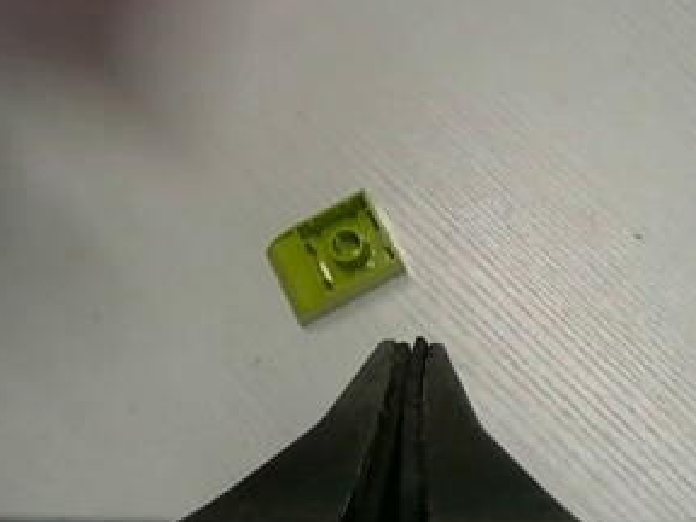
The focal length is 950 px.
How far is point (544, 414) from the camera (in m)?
0.36
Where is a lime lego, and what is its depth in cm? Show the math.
Location: (341, 257)
Endpoints: (281, 285), (386, 230)
Size in the image = sqrt((386 - 281)^2 + (285 - 230)^2) = 119 px
Actual size: about 4.6 cm
Depth = focal length * actual size / size in the image = 950 * 4.6 / 119 = 36.7 cm
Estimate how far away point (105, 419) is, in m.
0.38
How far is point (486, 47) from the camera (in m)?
0.40
